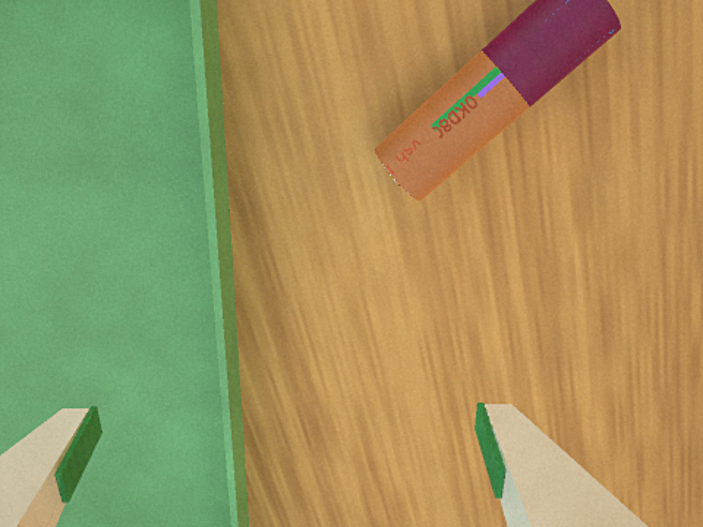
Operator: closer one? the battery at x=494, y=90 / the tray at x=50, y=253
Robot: The battery
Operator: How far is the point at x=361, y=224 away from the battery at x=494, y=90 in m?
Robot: ~0.062 m
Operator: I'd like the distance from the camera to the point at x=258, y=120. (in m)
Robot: ~0.194 m
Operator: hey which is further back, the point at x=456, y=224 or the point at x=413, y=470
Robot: The point at x=413, y=470
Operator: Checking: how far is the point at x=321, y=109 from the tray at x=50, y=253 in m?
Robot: ~0.103 m
